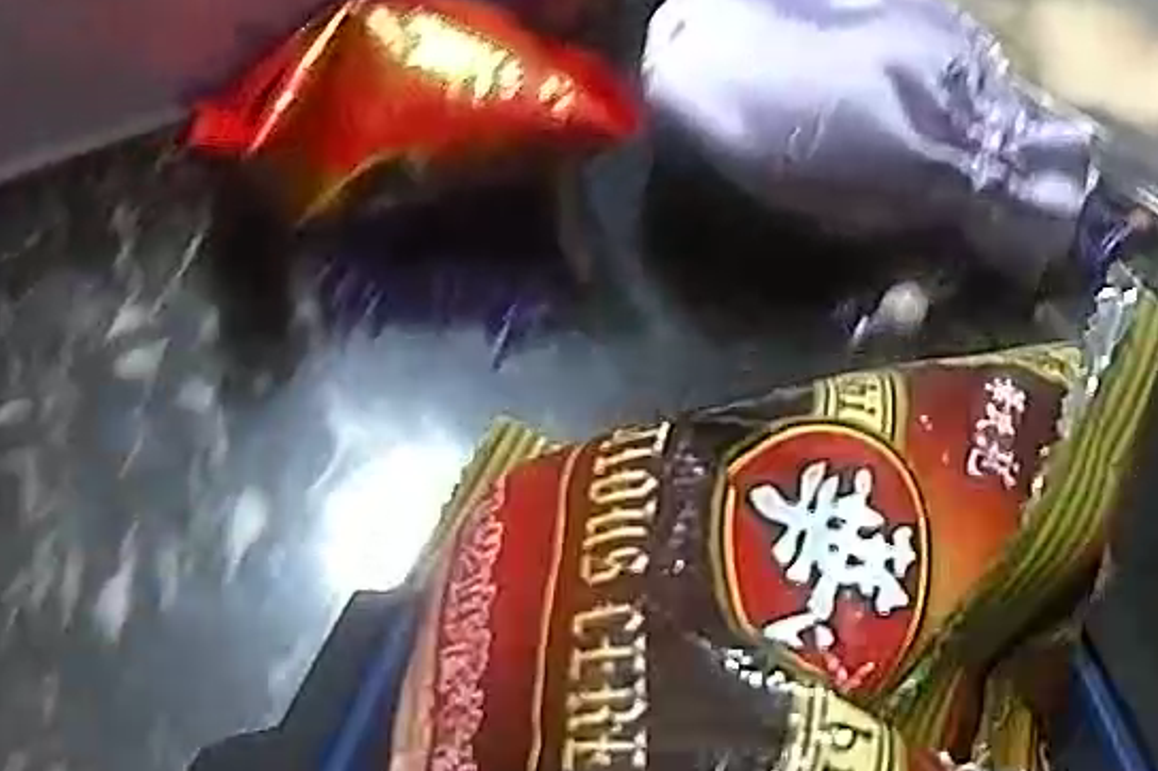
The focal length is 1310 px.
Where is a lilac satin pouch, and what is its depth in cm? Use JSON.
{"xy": [839, 94], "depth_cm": 19.5}
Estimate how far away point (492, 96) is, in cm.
18.9
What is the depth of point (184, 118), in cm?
21.5
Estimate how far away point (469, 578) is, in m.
0.090
